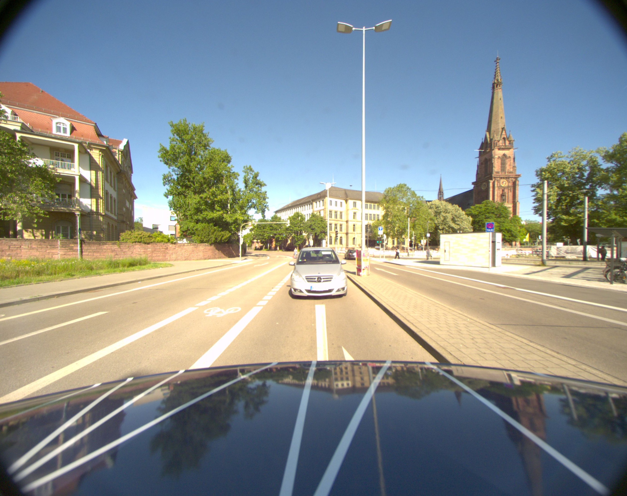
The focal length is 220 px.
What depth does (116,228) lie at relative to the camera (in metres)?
38.5

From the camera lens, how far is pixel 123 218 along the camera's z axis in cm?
4004

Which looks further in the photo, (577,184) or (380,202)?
(380,202)

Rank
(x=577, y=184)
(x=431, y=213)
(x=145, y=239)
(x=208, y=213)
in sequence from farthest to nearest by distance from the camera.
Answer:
(x=431, y=213), (x=577, y=184), (x=208, y=213), (x=145, y=239)

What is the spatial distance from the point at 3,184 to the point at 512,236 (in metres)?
110

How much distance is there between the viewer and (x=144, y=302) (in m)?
7.43

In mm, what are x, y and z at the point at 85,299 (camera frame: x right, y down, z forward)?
(-8486, 1821, 8146)

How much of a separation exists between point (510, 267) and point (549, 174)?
3931 centimetres

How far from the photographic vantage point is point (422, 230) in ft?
201

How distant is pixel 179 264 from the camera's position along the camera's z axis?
22.6 metres

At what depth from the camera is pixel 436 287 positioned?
920 cm

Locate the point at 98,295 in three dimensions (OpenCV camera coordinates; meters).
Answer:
(-8.68, 1.79, 8.84)

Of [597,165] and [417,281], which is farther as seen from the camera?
[597,165]

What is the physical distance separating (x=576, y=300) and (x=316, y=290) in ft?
28.0

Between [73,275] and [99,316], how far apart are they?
9.65m

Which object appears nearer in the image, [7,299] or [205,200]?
[7,299]

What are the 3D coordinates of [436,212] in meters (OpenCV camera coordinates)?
(37.80, -11.87, 68.61)

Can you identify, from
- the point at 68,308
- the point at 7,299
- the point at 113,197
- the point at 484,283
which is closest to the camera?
the point at 68,308

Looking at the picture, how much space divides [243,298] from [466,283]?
398 inches

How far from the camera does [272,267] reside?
1941cm

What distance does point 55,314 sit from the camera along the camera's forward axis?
6245 mm

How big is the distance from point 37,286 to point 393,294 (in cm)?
1496

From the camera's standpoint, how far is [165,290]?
9531 millimetres
